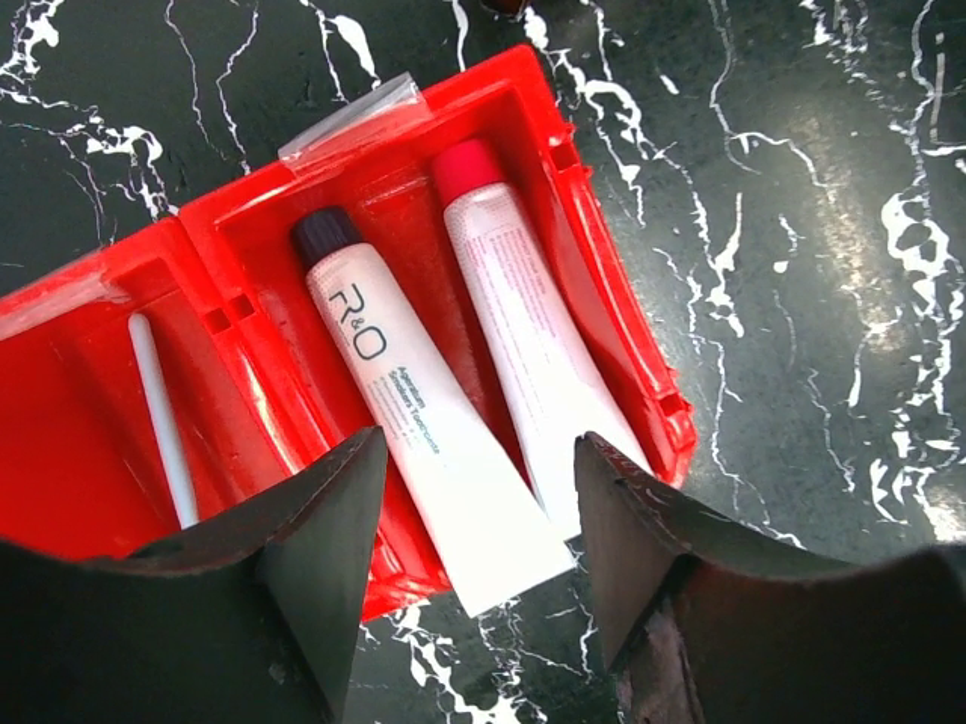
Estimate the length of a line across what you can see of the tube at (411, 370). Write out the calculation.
Real size ≈ 16.8 cm
Opposite edges: (331, 209), (521, 589)
Apparent size = sqrt((521 - 331)^2 + (589 - 209)^2) = 425 px
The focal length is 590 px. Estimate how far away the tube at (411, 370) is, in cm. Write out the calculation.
Depth = focal length * real size / apparent size = 590 * 16.8 / 425 = 23.3 cm
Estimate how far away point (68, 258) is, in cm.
25.7
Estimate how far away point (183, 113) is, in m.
0.246
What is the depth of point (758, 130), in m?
0.256
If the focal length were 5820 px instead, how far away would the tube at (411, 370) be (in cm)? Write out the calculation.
Depth = focal length * real size / apparent size = 5820 * 16.8 / 425 = 230.1 cm
